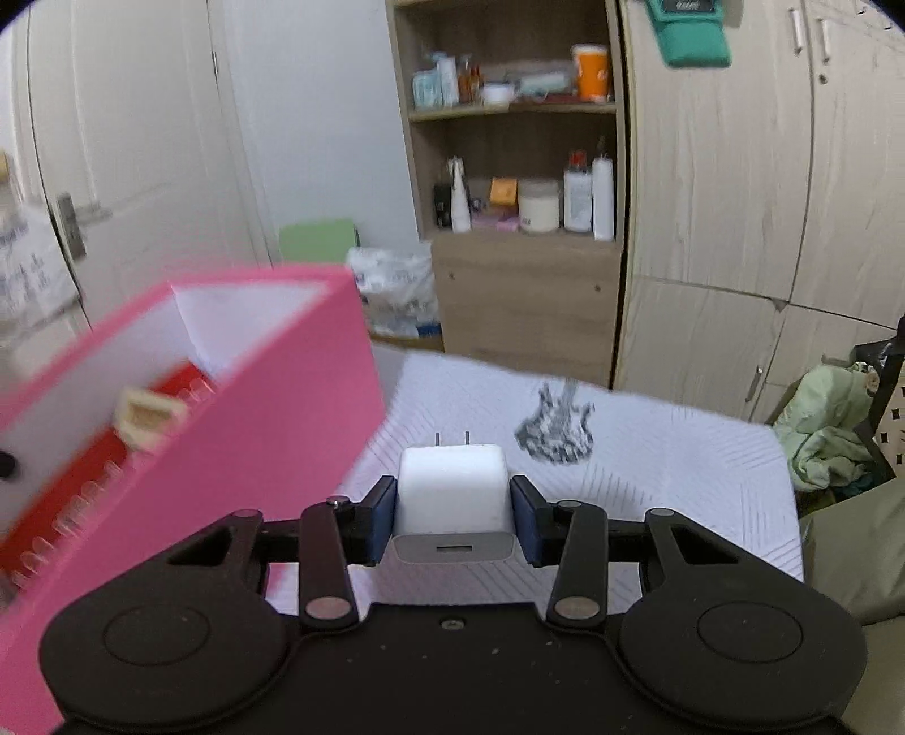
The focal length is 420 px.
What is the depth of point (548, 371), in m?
1.075
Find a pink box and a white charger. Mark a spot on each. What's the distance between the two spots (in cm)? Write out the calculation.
Pink box: pixel (225, 452), depth ≈ 15.4 cm
White charger: pixel (452, 492), depth ≈ 12.7 cm
Offset across the image ≈ 9.3 cm
Depth offset = 15.4 - 12.7 = 2.7 cm
Straight-line distance = √(offset across the image² + depth offset²) = √(9.3² + 2.7²) = 9.7 cm
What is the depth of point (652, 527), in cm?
8.0
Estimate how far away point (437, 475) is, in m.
0.132
